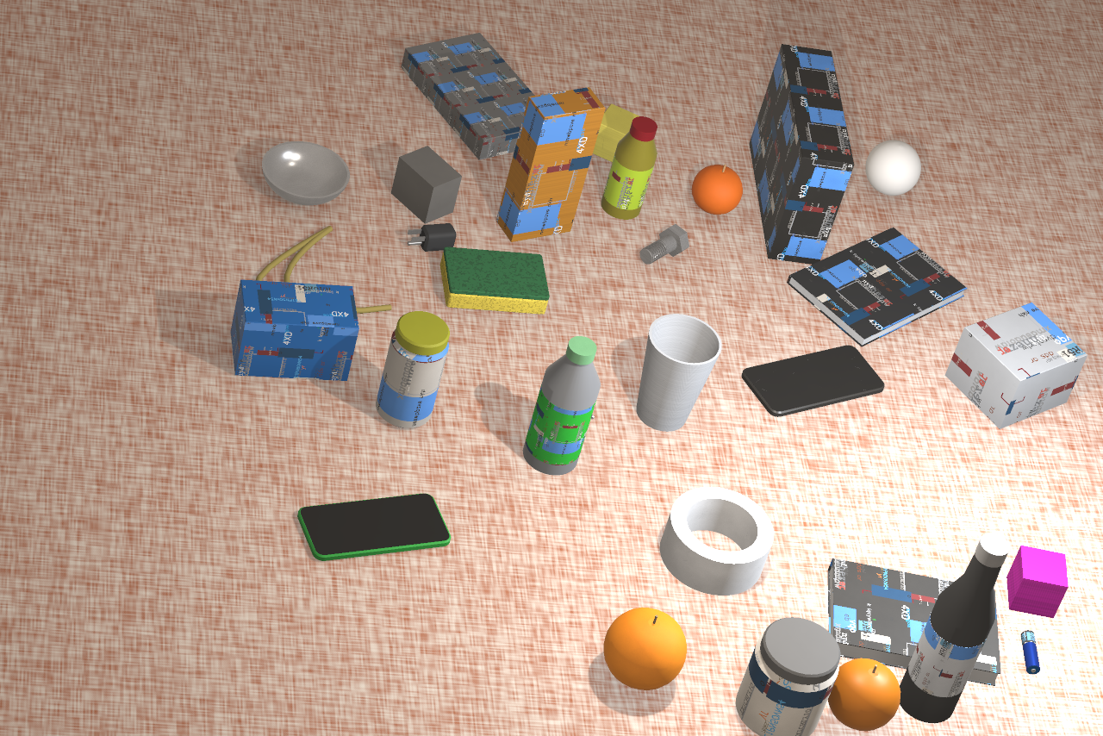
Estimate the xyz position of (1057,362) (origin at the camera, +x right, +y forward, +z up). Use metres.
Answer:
(0.568, 3.432, 0.006)

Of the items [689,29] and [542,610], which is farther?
[689,29]

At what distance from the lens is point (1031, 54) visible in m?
4.02

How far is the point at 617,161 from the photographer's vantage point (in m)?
3.54

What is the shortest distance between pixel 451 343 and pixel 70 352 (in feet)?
1.38

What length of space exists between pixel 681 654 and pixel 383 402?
0.45m

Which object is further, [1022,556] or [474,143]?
[474,143]

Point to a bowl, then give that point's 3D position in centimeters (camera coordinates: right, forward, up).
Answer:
[305, 172], at (-28.2, 351.1, 22.4)

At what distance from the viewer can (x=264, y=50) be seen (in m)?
3.67

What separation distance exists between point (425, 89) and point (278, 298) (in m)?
0.53

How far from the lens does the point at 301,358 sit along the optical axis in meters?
3.24

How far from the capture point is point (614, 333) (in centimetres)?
342.5

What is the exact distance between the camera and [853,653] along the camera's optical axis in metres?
3.13

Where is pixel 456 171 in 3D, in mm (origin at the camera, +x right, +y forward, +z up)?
(-109, 3489, 224)

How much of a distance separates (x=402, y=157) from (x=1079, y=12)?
1107 mm

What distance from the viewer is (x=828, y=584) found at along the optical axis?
3.20 meters

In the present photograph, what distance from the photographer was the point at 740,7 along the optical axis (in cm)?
395.3

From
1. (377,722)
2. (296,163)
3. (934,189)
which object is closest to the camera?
(377,722)
